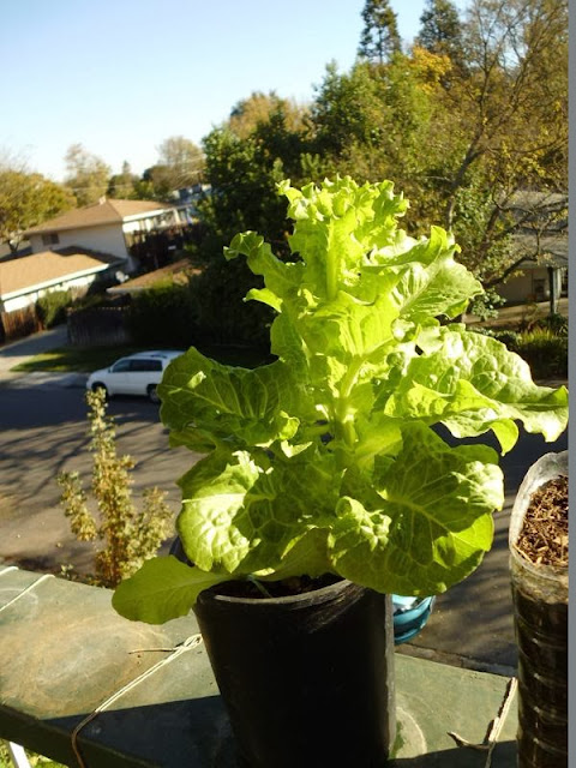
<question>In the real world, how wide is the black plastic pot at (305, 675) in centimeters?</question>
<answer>Somewhere near 18.0 centimeters.</answer>
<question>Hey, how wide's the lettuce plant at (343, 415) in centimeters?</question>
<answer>Something like 40.1 centimeters.</answer>
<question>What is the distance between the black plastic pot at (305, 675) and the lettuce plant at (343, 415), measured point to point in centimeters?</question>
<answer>It comes to 22.1 centimeters.</answer>
